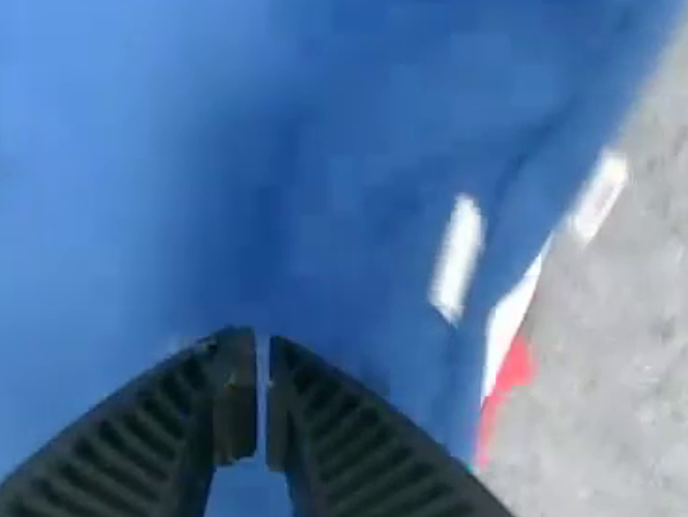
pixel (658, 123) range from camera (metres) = 0.24
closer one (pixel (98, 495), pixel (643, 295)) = pixel (98, 495)
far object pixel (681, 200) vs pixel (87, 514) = pixel (681, 200)
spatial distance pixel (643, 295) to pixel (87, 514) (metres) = 0.19
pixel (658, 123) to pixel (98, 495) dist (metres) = 0.19
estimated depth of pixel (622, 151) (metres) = 0.24
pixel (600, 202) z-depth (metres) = 0.24
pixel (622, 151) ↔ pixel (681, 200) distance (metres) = 0.02
